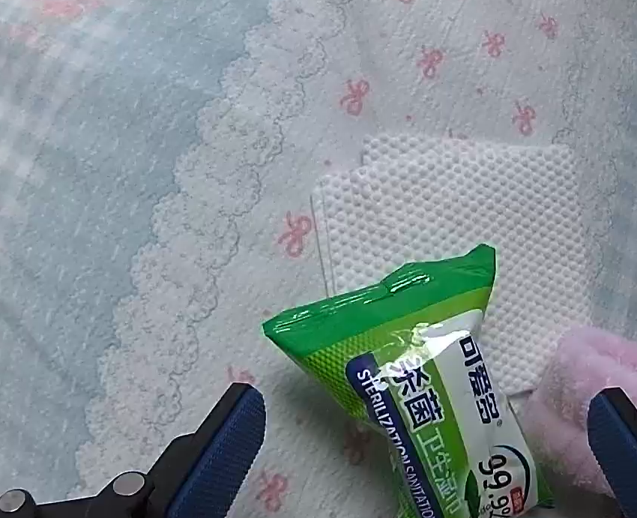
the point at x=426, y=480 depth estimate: 0.117 m.
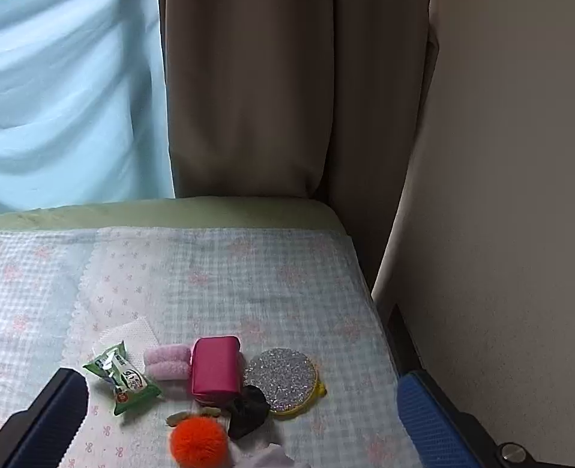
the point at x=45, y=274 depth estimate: 0.639 m.
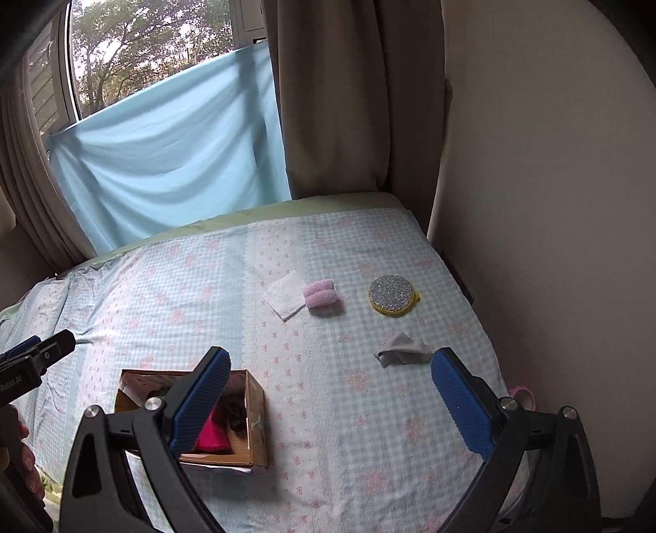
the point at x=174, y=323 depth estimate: 0.583 m.
